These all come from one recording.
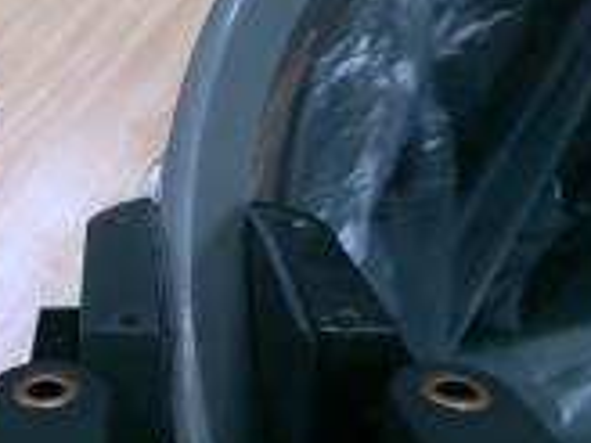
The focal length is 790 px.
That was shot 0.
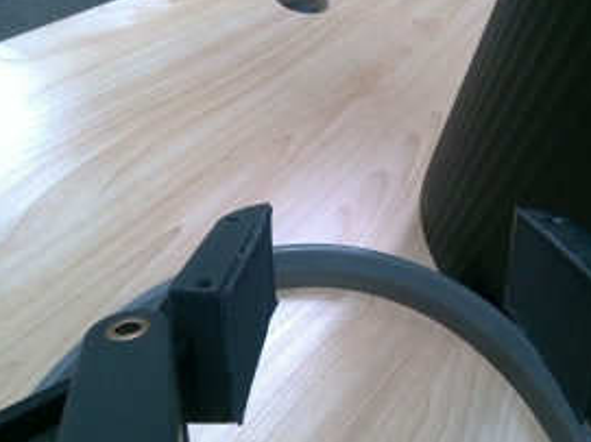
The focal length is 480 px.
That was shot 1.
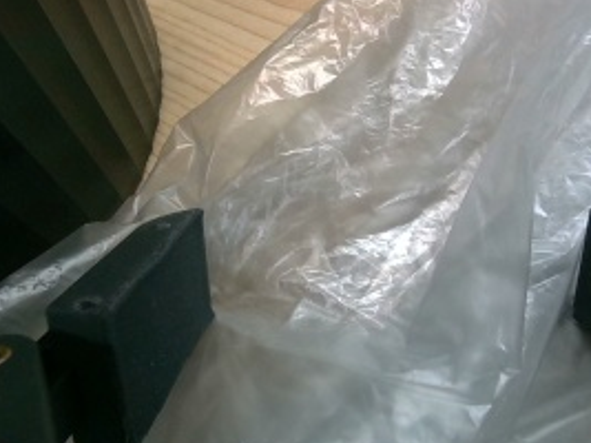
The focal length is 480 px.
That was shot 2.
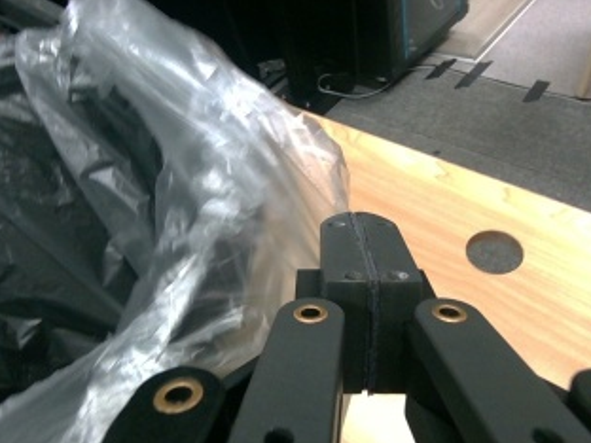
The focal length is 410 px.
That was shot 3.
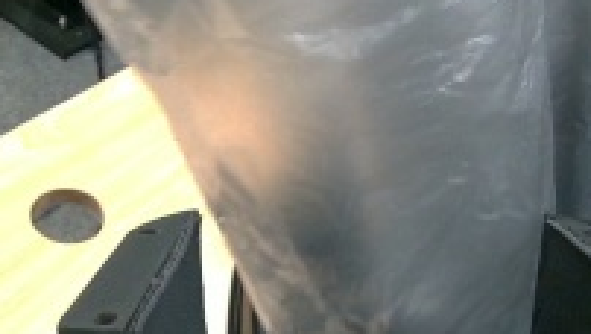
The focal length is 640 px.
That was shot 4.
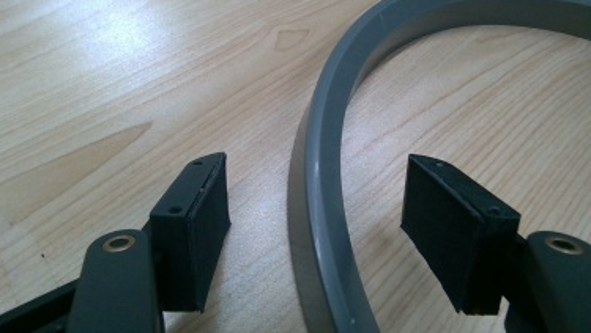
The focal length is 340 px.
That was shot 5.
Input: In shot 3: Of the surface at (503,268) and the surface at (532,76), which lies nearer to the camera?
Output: the surface at (503,268)
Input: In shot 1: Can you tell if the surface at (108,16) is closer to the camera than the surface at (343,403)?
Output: no
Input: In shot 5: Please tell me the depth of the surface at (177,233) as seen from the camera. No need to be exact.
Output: 3 in
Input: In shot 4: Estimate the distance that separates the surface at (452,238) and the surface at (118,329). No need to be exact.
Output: 2 in
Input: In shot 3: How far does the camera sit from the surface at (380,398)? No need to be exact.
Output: 12 in
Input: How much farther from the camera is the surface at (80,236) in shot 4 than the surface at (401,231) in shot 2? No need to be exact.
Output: 14 in
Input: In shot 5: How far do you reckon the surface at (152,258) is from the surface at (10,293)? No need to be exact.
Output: 2 in
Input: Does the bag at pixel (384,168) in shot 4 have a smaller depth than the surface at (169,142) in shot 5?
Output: yes
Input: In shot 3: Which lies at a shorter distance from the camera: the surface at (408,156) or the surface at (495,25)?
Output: the surface at (408,156)
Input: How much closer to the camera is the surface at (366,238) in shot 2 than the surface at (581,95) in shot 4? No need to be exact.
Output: 1 in
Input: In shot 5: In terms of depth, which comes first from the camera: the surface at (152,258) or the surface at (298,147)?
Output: the surface at (152,258)
